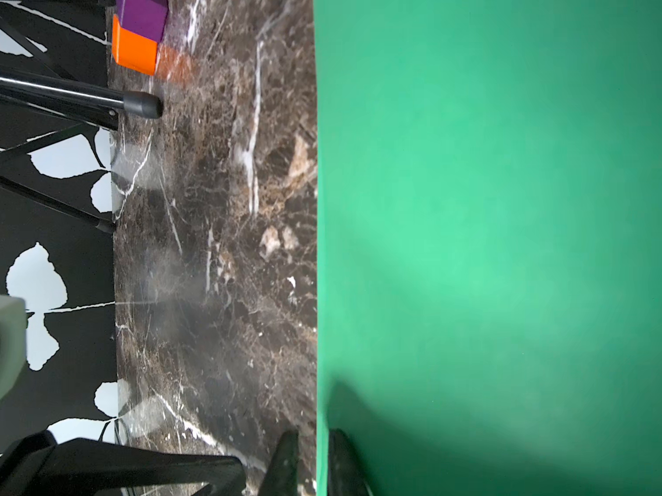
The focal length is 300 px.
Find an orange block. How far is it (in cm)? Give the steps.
Position in the image: (134, 50)
Edge pixels: (120, 64), (140, 35)
Size in pixels = sqrt((140 - 120)^2 + (64 - 35)^2) = 35 px
Physical size: about 2.8 cm
Depth = focal length * physical size / size in pixels = 300 * 2.8 / 35 = 24.0 cm
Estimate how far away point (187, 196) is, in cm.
20.7
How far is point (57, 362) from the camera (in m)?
0.491
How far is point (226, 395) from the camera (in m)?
0.172
